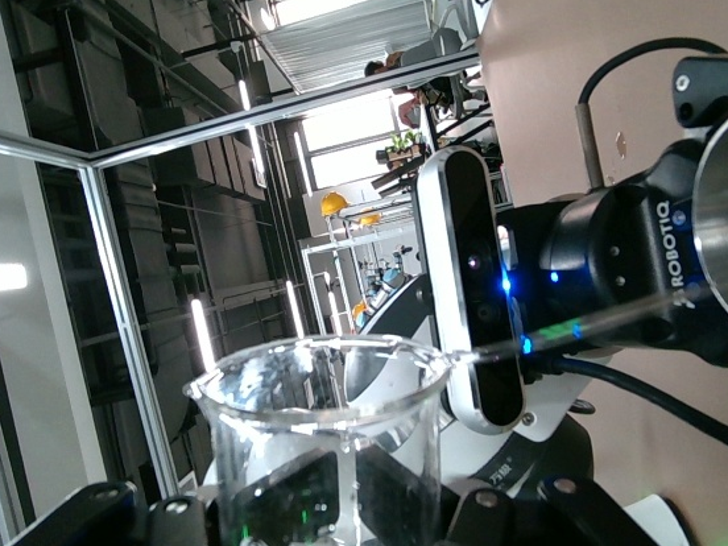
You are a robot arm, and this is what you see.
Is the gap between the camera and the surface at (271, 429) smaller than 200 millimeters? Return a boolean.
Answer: True
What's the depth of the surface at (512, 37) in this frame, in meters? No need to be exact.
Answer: 1.01 meters.
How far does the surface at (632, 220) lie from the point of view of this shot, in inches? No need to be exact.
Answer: 8 inches.
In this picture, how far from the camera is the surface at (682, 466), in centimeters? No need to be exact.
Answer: 69 centimeters.
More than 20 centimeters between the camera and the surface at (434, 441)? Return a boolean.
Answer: False
